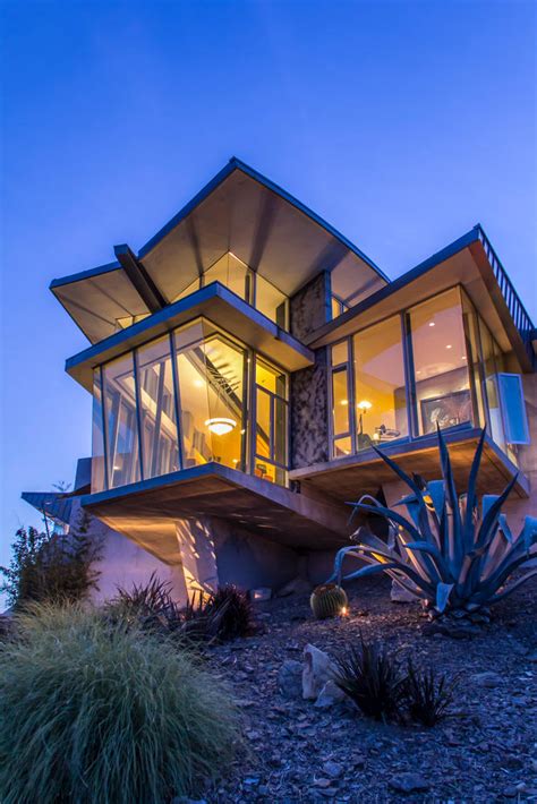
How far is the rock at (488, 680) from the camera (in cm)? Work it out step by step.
Edge pixels: (471, 678), (501, 681)
Physical size ≈ 25.6 cm
Size in pixels = √((501 - 471)² + (681 - 678)²) = 30 px
Focal length ≈ 560 px
Depth = focal length · physical size / size in pixels = 560 · 25.6 / 30 = 477.9 cm
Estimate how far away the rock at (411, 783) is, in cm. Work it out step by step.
Edge pixels: (388, 783), (428, 783)
Physical size ≈ 22.7 cm
Size in pixels = 428 - 388 = 40 px
Depth = focal length · physical size / size in pixels = 560 · 22.7 / 40 = 317.8 cm
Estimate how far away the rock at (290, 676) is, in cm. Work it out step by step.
Edge pixels: (290, 659), (289, 698)
Physical size ≈ 34.3 cm
Size in pixels = √((290 - 289)² + (698 - 659)²) = 39 px
Depth = focal length · physical size / size in pixels = 560 · 34.3 / 39 = 492.5 cm
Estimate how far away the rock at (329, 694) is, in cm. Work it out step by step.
Edge pixels: (316, 707), (339, 687)
Physical size ≈ 23.5 cm
Size in pixels = √((339 - 316)² + (707 - 687)²) = 30 px
Depth = focal length · physical size / size in pixels = 560 · 23.5 / 30 = 438.7 cm
